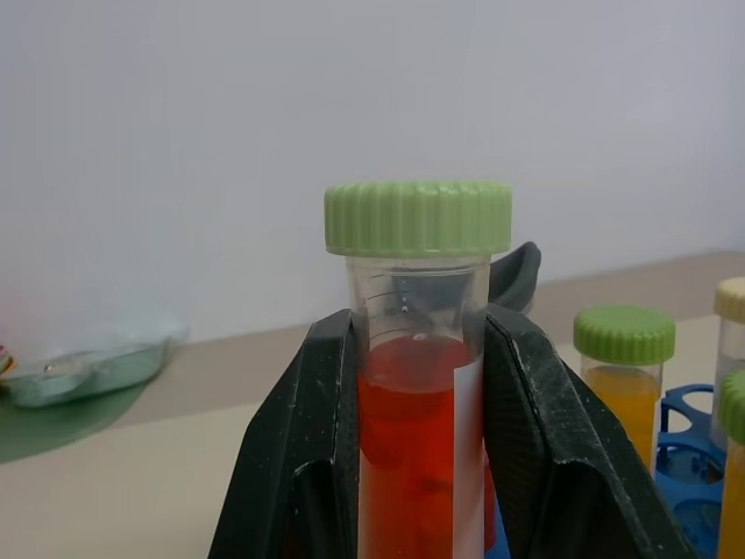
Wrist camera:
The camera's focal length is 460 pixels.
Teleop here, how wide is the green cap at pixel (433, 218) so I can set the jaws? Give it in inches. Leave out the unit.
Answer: 0.4
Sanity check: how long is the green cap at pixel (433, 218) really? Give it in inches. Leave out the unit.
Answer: 1.2
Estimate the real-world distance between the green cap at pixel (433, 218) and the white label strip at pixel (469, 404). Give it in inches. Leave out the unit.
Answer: 1.3
